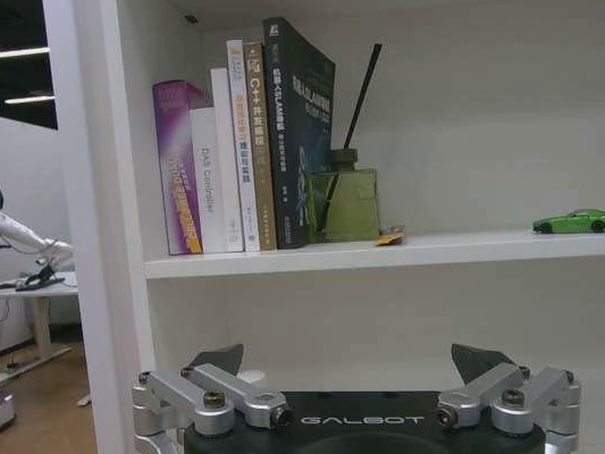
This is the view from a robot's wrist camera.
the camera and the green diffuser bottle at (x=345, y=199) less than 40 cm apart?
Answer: no
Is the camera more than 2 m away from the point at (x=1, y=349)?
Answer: yes
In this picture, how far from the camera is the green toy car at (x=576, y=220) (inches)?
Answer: Somewhere near 17.9 in.
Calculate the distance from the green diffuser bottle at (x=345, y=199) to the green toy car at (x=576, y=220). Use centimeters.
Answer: Roughly 25.9 cm in a straight line.
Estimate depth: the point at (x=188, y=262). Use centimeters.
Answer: 48.1 cm, roughly.
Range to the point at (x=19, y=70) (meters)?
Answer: Around 5.567 m.
